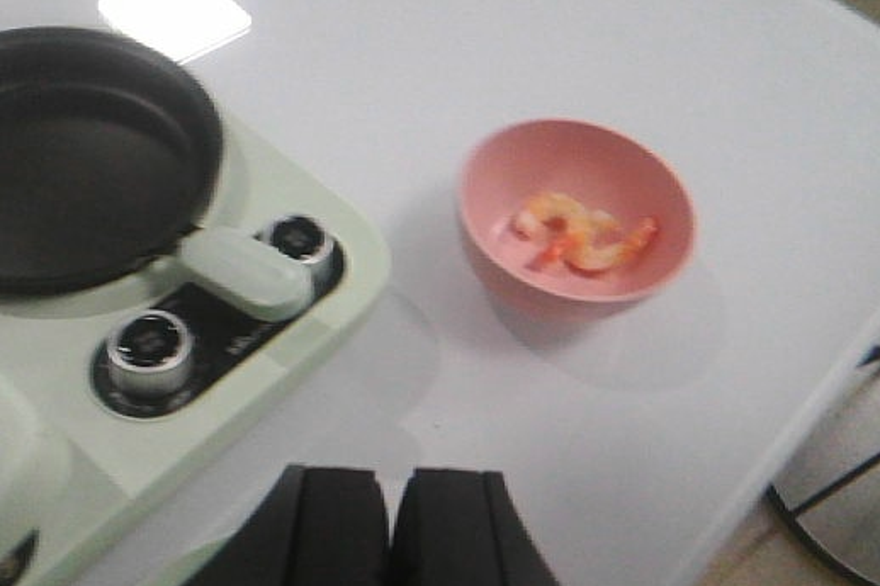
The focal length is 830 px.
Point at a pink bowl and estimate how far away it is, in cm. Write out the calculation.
Pixel: (581, 160)
Edges: (463, 173), (692, 249)
Size in the image = √((692 − 463)² + (249 − 173)²) = 241 px
True size ≈ 13.3 cm
Distance from the camera = focal length × true size ÷ size in the image = 830 × 13.3 ÷ 241 = 45.8 cm
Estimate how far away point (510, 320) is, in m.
0.486
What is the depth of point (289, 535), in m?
0.095
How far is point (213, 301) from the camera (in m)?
0.387
